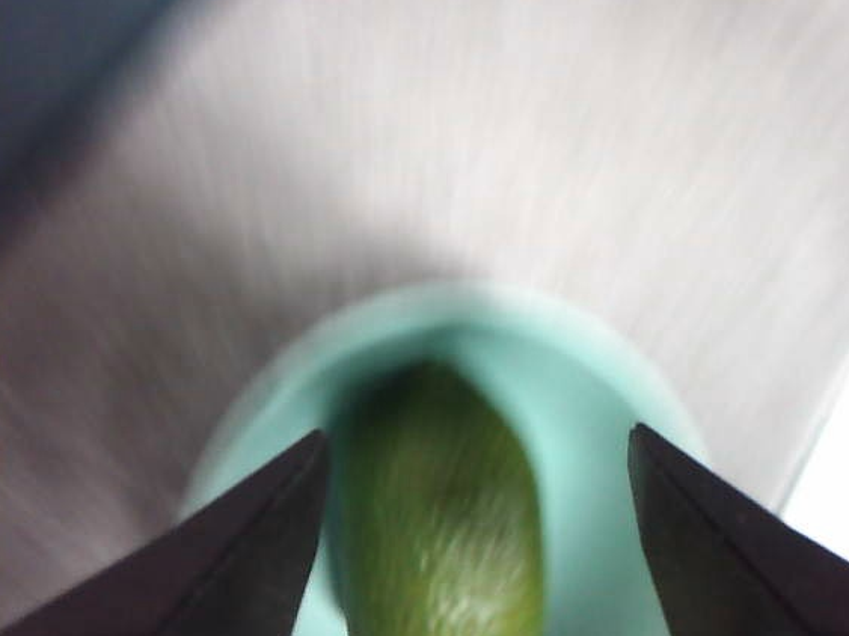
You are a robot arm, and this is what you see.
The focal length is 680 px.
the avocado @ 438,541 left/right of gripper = left
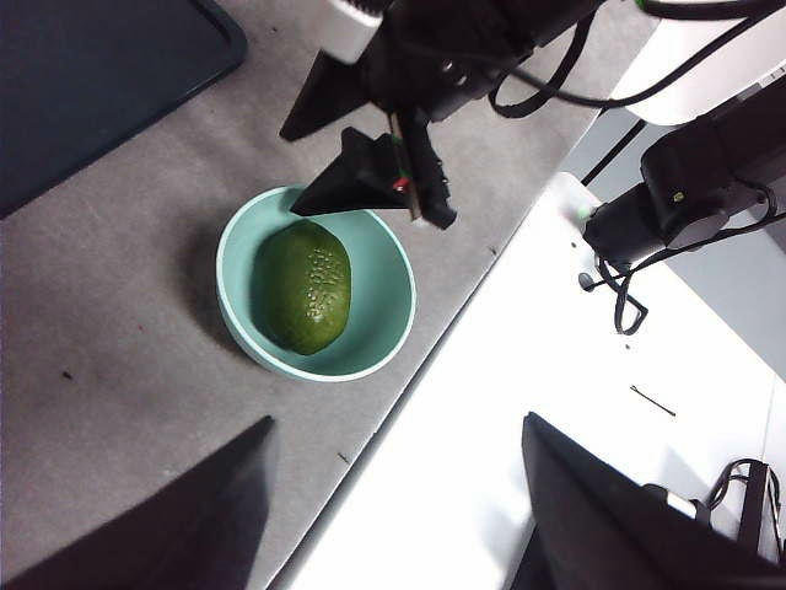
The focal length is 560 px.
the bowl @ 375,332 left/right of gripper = left
